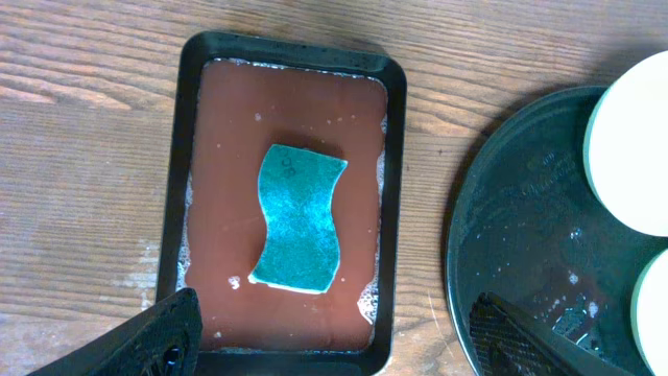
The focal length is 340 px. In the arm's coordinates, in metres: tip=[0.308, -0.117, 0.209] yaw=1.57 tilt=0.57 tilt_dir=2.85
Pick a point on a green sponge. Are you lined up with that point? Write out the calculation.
Green sponge: pixel (301, 217)
Spot straight below the gripper: (293, 248)
Error right in the picture ≈ 0.005 m
Error up in the picture ≈ 0.026 m
Picture right, in the arm's axes = (cos(yaw), sin(yaw)) = (cos(1.57), sin(1.57)) = (0.001, 1.000)
Picture up, in the arm's axes = (-sin(yaw), cos(yaw)) = (-1.000, 0.001)
Move = error right * picture right + error up * picture up = 0.005 * (0.001, 1.000) + 0.026 * (-1.000, 0.001) = (-0.026, 0.005) m
Goal = tip + move = (0.308, -0.117) + (-0.026, 0.005) = (0.282, -0.112) m
Length of the move = sqrt((-0.026)^2 + 0.005^2) = 0.026 m
Lined up (within 0.02 m)? 0.026 >= 0.02, so no
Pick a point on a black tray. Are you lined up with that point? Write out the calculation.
Black tray: pixel (522, 209)
Spot straight below the gripper: (293, 248)
Error right in the picture ≈ 0.227 m
Error up in the picture ≈ 0.036 m
Picture right, in the arm's axes = (cos(yaw), sin(yaw)) = (cos(1.57), sin(1.57)) = (0.001, 1.000)
Picture up, in the arm's axes = (-sin(yaw), cos(yaw)) = (-1.000, 0.001)
Move = error right * picture right + error up * picture up = 0.227 * (0.001, 1.000) + 0.036 * (-1.000, 0.001) = (-0.036, 0.227) m
Goal = tip + move = (0.308, -0.117) + (-0.036, 0.227) = (0.272, 0.110) m
Length of the move = sqrt((-0.036)^2 + 0.227^2) = 0.230 m
Lined up (within 0.02 m)? 0.230 >= 0.02, so no
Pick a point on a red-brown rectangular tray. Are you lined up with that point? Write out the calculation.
Red-brown rectangular tray: pixel (218, 157)
Spot straight below the gripper: (293, 248)
Error right in the picture ≈ -0.067 m
Error up in the picture ≈ 0.078 m
Picture right, in the arm's axes = (cos(yaw), sin(yaw)) = (cos(1.57), sin(1.57)) = (0.001, 1.000)
Picture up, in the arm's axes = (-sin(yaw), cos(yaw)) = (-1.000, 0.001)
Move = error right * picture right + error up * picture up = -0.067 * (0.001, 1.000) + 0.078 * (-1.000, 0.001) = (-0.078, -0.067) m
Goal = tip + move = (0.308, -0.117) + (-0.078, -0.067) = (0.230, -0.184) m
Length of the move = sqrt((-0.078)^2 + (-0.067)^2) = 0.103 m
Lined up (within 0.02 m)? 0.103 >= 0.02, so no
